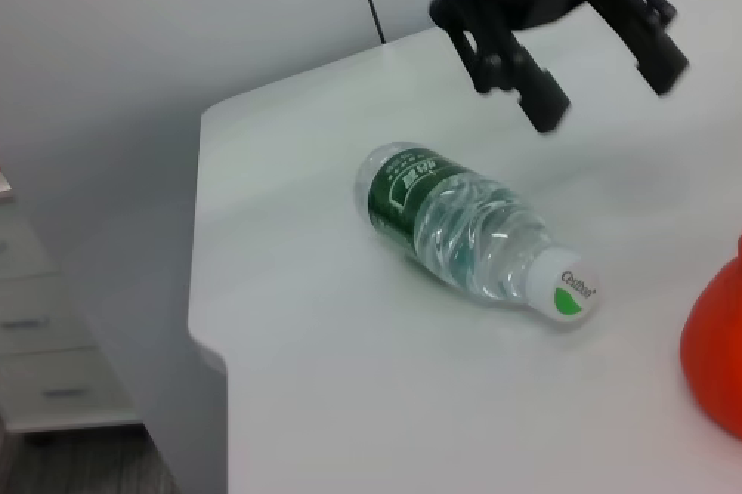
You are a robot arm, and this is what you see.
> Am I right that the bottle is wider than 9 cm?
nope
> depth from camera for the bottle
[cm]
44.5 cm
